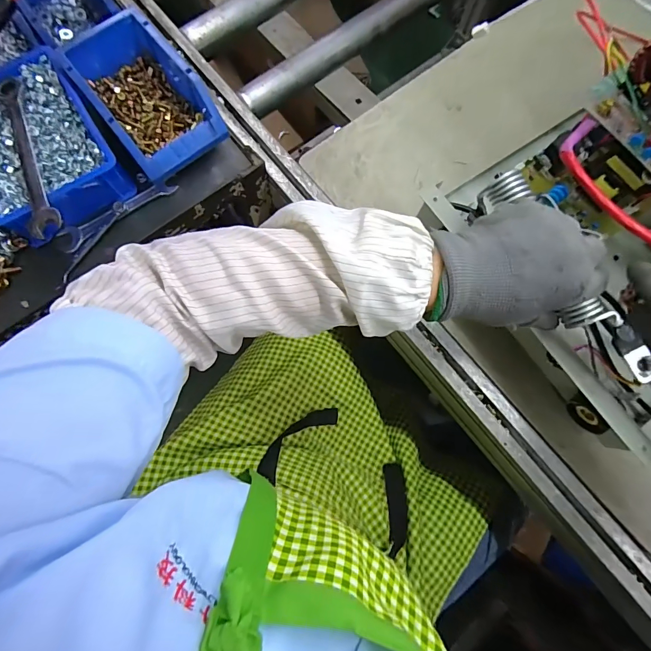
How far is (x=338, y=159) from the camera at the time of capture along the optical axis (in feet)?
1.612

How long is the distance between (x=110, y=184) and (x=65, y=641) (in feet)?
1.419

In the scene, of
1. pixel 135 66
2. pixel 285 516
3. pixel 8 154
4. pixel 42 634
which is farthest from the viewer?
pixel 135 66

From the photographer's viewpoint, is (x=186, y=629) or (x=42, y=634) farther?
(x=186, y=629)

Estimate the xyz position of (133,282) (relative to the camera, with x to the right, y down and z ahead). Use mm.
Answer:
(-116, -26, 221)

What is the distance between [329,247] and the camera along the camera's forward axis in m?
0.244

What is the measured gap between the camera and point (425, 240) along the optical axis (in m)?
0.259

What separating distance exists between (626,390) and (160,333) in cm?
46.6

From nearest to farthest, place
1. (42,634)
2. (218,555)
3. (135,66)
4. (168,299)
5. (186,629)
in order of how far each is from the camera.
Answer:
(42,634), (186,629), (218,555), (168,299), (135,66)

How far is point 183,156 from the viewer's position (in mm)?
436

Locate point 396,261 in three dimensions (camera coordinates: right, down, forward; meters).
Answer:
(0.046, -0.042, 0.246)

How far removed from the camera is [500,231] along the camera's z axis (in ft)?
0.867

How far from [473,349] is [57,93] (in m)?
0.577

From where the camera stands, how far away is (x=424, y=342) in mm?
444

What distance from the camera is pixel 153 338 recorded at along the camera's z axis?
0.216 m

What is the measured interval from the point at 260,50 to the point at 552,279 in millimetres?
1031

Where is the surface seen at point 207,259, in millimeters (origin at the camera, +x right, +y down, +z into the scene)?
(-77, -44, 242)

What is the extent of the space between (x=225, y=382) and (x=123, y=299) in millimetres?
360

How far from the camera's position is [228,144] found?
1.535 feet

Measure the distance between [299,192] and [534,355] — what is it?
13.42 inches

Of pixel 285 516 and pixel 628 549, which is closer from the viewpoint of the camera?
pixel 285 516

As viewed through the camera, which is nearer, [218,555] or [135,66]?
[218,555]

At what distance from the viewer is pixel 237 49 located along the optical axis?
96.2 centimetres
